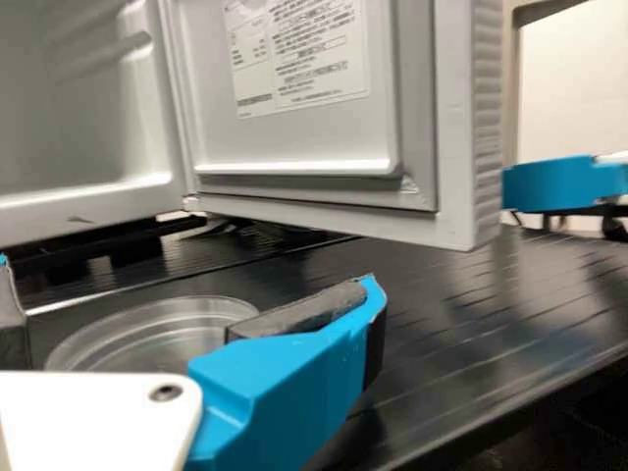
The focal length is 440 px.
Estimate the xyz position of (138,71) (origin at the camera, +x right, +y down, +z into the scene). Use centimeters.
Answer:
(-17.5, -16.5, 45.4)

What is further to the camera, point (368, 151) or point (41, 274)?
point (41, 274)

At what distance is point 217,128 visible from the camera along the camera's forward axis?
1.284 ft

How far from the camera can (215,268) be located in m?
0.379

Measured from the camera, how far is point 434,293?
27.1 centimetres

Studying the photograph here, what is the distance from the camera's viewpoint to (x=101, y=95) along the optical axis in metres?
0.526

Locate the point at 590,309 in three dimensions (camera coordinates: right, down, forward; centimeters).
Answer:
(14.4, 4.0, 22.9)

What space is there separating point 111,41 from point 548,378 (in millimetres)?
507

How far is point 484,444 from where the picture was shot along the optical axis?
154 millimetres

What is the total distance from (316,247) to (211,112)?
0.155 metres

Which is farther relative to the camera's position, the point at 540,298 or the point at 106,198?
the point at 106,198

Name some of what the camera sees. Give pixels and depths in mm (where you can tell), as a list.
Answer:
- dish (148, 335)
- platform (471, 305): 249 mm

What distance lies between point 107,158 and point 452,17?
47.9 cm

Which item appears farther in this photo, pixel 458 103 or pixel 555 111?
pixel 555 111

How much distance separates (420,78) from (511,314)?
0.130 m

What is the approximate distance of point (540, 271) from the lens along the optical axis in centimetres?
29.3

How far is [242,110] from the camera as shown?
35.0 cm

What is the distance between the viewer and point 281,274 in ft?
1.129
